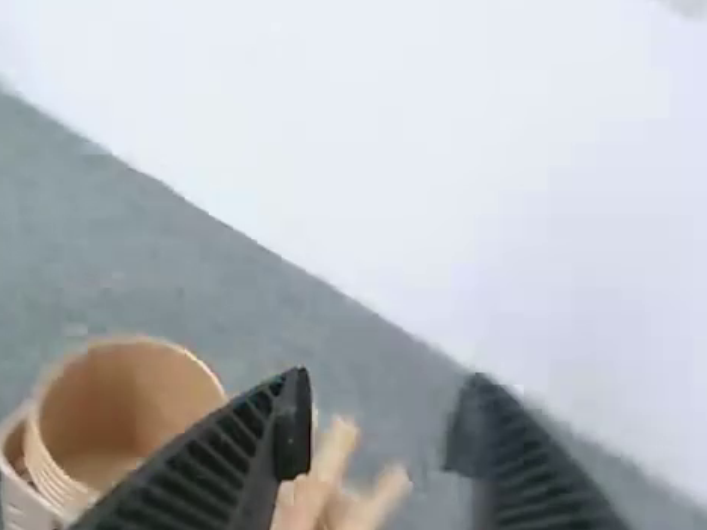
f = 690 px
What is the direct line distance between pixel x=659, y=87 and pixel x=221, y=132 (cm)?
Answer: 35.8cm.
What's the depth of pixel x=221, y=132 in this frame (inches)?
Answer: 24.2in.
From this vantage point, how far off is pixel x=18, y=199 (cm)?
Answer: 56.0cm.
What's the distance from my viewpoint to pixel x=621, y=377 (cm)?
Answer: 57.4cm.
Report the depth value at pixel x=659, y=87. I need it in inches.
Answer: 17.9in.
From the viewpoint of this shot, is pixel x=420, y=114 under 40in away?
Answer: Yes.
